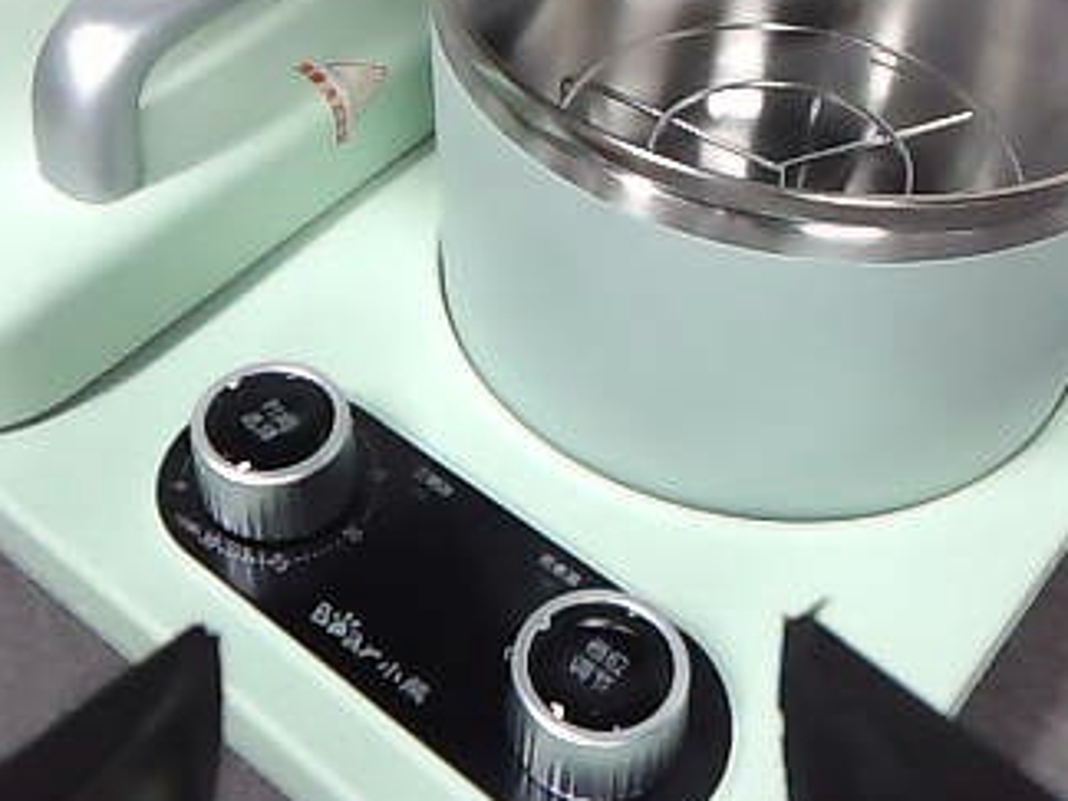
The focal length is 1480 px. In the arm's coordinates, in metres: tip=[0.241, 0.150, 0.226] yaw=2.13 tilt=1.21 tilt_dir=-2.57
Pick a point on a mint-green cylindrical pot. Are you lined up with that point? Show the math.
Mint-green cylindrical pot: pixel (796, 219)
Where the gripper would land if lowered vertically: below the image
Error right in the image ~ 0.049 m
Error up in the image ~ 0.127 m
Image right, in the arm's axes = (cos(yaw), sin(yaw)) = (cos(2.13), sin(2.13)) = (-0.531, 0.848)
Image up, in the arm's axes = (-sin(yaw), cos(yaw)) = (-0.848, -0.531)
Move = error right * image right + error up * image up = 0.049 * (-0.531, 0.848) + 0.127 * (-0.848, -0.531) = (-0.134, -0.026) m
Target = tip + move = (0.241, 0.150) + (-0.134, -0.026) = (0.107, 0.124) m
Distance to move = sqrt((-0.134)**2 + (-0.026)**2) = 0.136 m
Lined up (within 0.02 m)? 0.136 >= 0.02, so no
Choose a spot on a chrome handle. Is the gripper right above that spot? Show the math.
Chrome handle: pixel (123, 24)
Where the gripper would land if lowered vertically: below the image
Error right in the image ~ -0.080 m
Error up in the image ~ 0.200 m
Image right, in the arm's axes = (cos(yaw), sin(yaw)) = (cos(2.13), sin(2.13)) = (-0.531, 0.848)
Image up, in the arm's axes = (-sin(yaw), cos(yaw)) = (-0.848, -0.531)
Move = error right * image right + error up * image up = -0.080 * (-0.531, 0.848) + 0.200 * (-0.848, -0.531) = (-0.127, -0.174) m
Target = tip + move = (0.241, 0.150) + (-0.127, -0.174) = (0.114, -0.024) m
Distance to move = sqrt((-0.127)**2 + (-0.174)**2) = 0.215 m
Lined up (within 0.02 m)? 0.215 >= 0.02, so no
